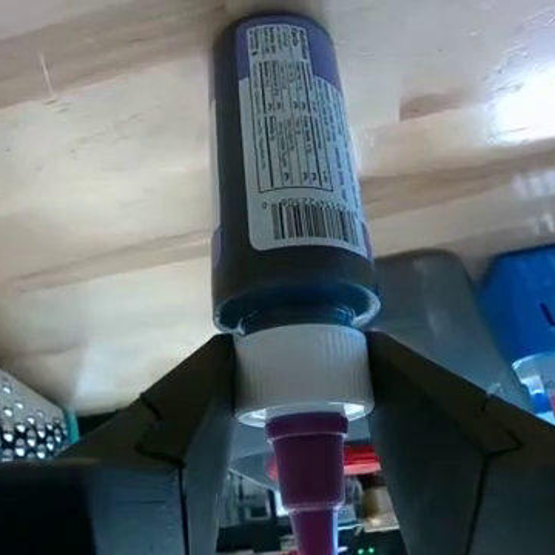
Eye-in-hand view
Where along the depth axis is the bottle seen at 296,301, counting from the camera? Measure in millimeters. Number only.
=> 97
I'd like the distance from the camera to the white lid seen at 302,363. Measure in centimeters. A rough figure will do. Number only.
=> 9
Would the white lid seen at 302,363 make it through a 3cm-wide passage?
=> yep
